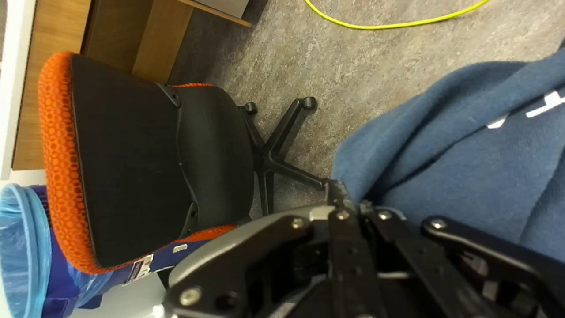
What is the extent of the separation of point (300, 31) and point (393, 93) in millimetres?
459

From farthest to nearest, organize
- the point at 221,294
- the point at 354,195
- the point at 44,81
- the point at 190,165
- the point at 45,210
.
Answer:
the point at 45,210, the point at 190,165, the point at 44,81, the point at 354,195, the point at 221,294

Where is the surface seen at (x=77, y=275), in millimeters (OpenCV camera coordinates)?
(-742, 416, 1164)

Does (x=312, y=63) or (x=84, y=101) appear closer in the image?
(x=84, y=101)

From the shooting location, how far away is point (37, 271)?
107.3 centimetres

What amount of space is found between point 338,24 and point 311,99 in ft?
0.92

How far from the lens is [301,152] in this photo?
1264 millimetres

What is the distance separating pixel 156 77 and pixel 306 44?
36.18 inches

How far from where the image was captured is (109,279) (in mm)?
1297

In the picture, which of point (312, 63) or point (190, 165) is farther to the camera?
point (312, 63)

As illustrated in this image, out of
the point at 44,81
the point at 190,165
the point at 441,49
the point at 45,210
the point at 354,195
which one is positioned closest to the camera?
the point at 354,195

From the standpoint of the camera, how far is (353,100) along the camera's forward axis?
1.13 m

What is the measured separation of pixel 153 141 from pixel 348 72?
711 millimetres

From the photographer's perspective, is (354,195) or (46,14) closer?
(354,195)

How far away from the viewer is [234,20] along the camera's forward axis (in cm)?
135.1

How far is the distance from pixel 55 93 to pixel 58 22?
1.857ft

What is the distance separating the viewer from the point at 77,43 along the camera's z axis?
106.2 centimetres

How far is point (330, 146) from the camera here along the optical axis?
3.886ft

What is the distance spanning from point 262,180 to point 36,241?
787 mm

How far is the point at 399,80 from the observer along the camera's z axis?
40.78 inches

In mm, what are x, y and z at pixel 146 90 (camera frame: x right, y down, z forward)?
(-336, -170, 795)

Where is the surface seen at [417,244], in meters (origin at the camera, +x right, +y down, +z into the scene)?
(0.041, 0.026, 0.100)

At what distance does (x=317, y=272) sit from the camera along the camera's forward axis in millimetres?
127
